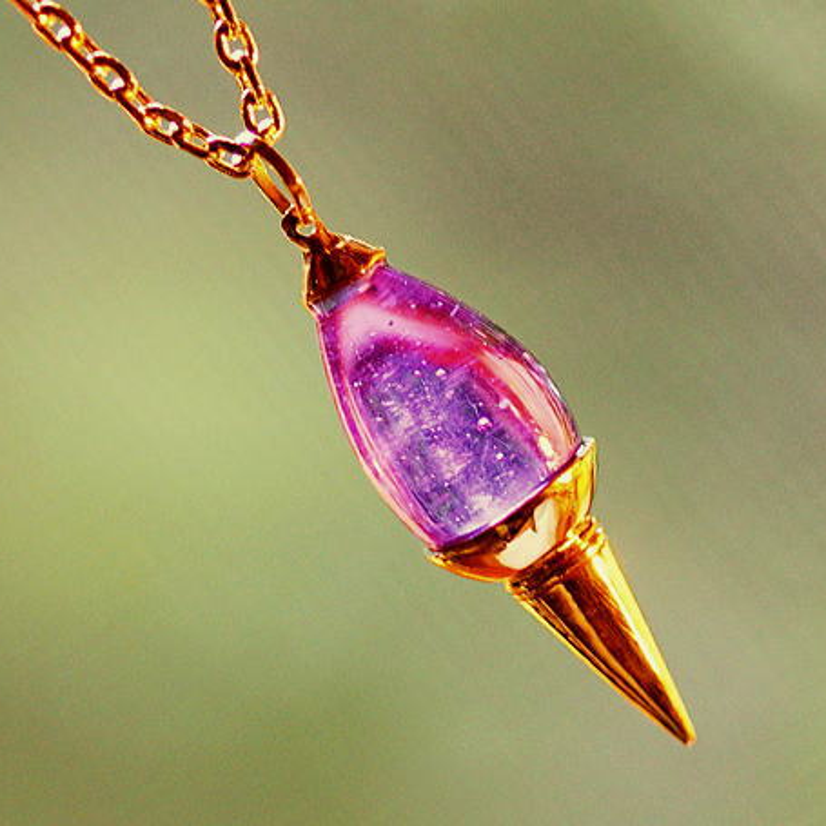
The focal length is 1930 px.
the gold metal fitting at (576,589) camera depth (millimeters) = 120
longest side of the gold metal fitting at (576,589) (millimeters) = 18
